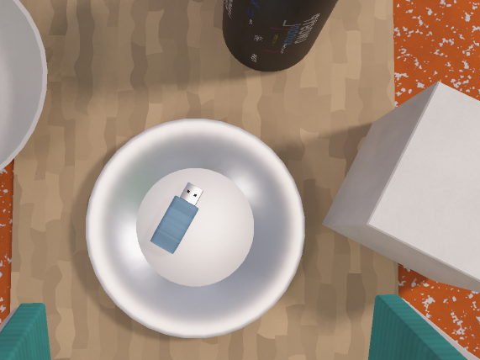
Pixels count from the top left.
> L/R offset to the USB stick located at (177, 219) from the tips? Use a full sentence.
Taken left-right from the claw, the USB stick located at (177, 219) is located 0.4 inches left.
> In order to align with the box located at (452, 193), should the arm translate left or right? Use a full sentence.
To grasp the box located at (452, 193), the jaws have to slide right.
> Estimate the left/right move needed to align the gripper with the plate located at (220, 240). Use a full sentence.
The side-to-side move that centers the gripper on the plate located at (220, 240) is 0.7 inches right.
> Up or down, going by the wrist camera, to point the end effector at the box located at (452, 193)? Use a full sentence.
To face the box located at (452, 193) head-on, the arm should shift in its camera frame up.
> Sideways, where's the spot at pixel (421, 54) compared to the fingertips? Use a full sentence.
The left/right gap between the gripper fingers and the spot at pixel (421, 54) measures 6.4 inches right.
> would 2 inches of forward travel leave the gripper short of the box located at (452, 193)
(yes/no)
yes
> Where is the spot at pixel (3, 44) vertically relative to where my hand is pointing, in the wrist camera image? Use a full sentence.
In the tool frame, the spot at pixel (3, 44)'s up/down displacement from the approach line is 4.2 inches up.
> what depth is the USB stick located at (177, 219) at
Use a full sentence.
Measured from the camera, the USB stick located at (177, 219) is 11.1 inches away.
